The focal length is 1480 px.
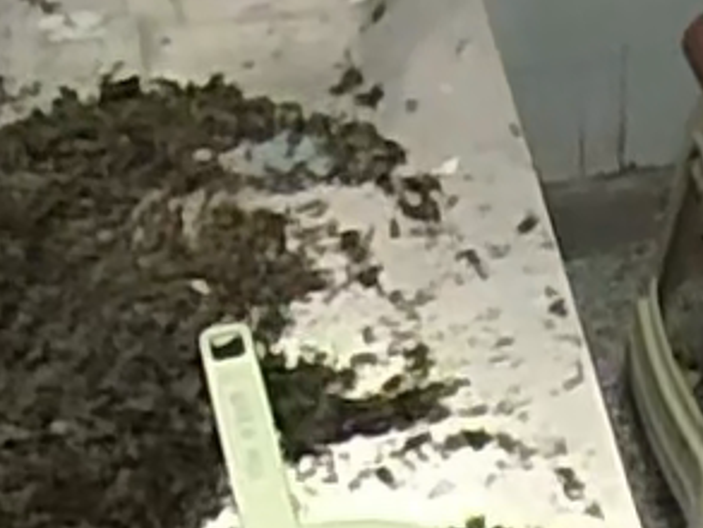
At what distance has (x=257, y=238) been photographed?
942 mm

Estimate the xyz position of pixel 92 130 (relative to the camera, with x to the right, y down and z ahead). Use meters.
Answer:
(-0.179, -0.091, 1.042)

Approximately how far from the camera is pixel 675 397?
1623 mm

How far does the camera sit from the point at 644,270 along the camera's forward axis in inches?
78.54

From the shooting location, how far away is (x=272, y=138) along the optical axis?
1035mm

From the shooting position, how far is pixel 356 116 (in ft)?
3.429

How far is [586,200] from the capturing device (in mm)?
2151

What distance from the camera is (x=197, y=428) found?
2.651 feet

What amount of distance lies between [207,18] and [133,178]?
1.024 ft

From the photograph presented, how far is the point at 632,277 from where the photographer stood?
6.597 feet

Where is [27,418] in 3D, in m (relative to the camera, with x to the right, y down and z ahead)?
(-0.176, 0.084, 0.805)

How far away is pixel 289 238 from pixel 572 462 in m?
0.254

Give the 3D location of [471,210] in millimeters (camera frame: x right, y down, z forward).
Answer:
(76, -34, 947)

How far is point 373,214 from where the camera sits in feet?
3.097

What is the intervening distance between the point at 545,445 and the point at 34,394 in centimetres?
28.3
